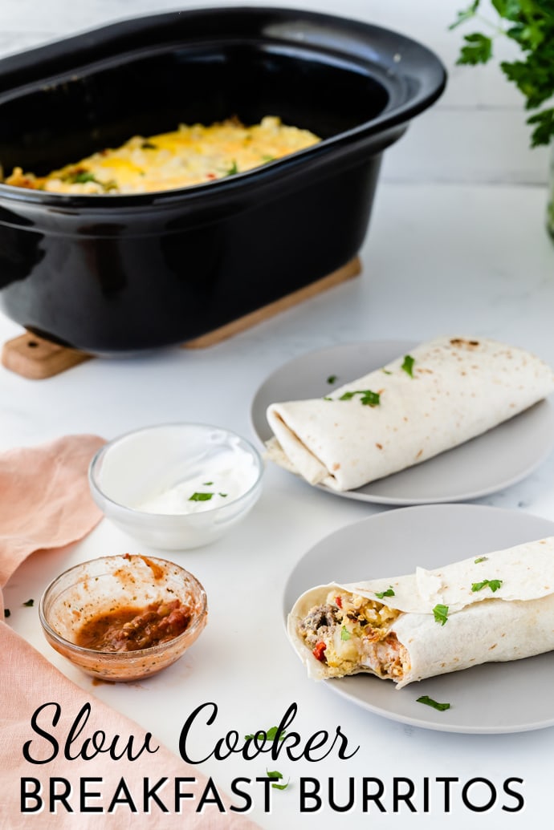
How far is the small glass bowl at [169, 471] from where the picture was taken? No need to be exact.
36 in
Quick check: the burrito filling at [355, 637] wider than 5 in? Answer yes or no.
no
Set the gripper width for the small glass bowl at [169, 471]: how wide is it? No need to be exact.
4 in
What distance separates the red salsa at [135, 626] from the camera? No need to be exact.
31 in
What would the glass bowl rim at [171, 516] measure tip to tip? No need to be exact.
4 in
The small glass bowl at [169, 471] from the burrito filling at [355, 637], distance? No need to be exact.
7 in
Compute the depth of the burrito filling at [355, 637] in camera coordinates. No need to be exact.
30 in
